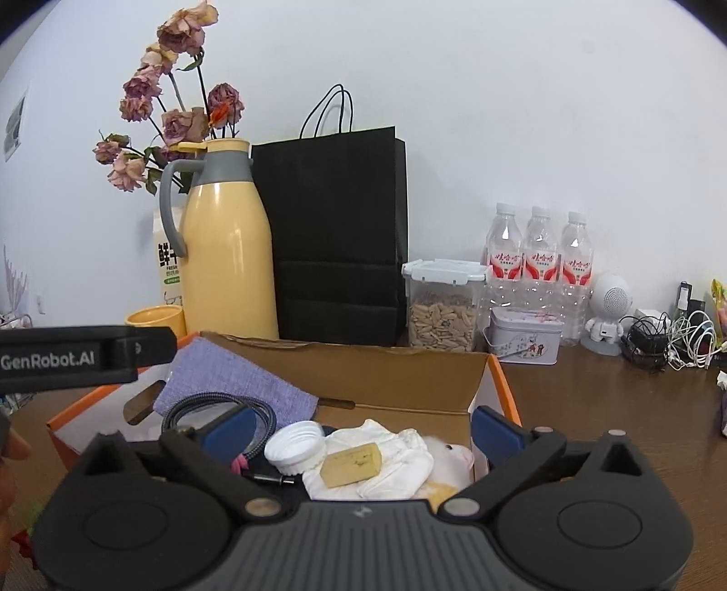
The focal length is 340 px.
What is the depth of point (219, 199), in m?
0.385
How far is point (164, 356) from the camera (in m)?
0.146
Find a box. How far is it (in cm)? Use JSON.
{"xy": [521, 337], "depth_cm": 44.0}
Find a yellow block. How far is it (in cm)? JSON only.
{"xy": [354, 464], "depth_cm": 17.4}
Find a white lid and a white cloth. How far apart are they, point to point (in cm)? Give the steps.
White lid: pixel (450, 272), depth ≈ 43.3 cm
White cloth: pixel (407, 464), depth ≈ 17.5 cm
Difference across the image ≈ 17.4 cm
Depth difference = 43.3 - 17.5 = 25.8 cm
Total distance = sqrt(difference across the image^2 + depth difference^2) = sqrt(17.4^2 + 25.8^2) = 31.1 cm
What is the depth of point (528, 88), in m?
0.427
